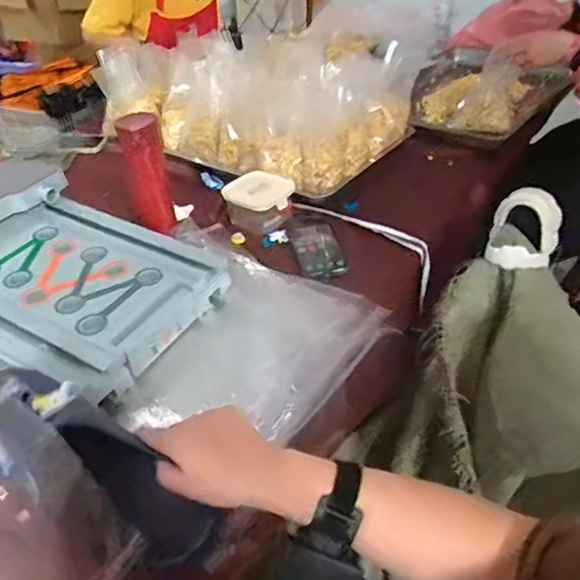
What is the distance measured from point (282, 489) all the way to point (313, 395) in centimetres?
16.3

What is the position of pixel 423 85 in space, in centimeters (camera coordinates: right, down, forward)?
(40.8, -62.6, 158.0)

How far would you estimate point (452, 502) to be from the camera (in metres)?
0.427

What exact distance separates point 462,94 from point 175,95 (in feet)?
2.316

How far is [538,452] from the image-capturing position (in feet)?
2.468

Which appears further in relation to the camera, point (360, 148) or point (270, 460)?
point (360, 148)

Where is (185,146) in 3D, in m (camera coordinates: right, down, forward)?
(-0.232, -0.319, 1.130)

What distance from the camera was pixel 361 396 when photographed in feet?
3.377

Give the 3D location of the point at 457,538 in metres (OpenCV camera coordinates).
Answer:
(0.128, 0.191, 0.405)

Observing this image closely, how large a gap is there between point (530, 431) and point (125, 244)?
0.652 m

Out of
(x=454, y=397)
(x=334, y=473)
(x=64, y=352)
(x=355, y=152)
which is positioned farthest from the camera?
(x=355, y=152)

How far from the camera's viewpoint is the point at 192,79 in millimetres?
1077

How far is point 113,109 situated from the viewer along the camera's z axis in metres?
1.267

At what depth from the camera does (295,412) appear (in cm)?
56.1

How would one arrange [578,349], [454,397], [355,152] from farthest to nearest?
[355,152] → [454,397] → [578,349]

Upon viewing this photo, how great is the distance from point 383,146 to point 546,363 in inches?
23.13

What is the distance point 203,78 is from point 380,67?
14.30 inches

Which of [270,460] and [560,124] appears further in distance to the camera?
[560,124]

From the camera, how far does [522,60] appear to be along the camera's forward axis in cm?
119.6

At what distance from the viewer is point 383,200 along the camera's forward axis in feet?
3.916

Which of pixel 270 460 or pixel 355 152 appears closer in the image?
pixel 270 460

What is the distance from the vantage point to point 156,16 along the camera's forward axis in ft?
4.878

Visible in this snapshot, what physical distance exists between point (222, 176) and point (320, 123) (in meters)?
0.239
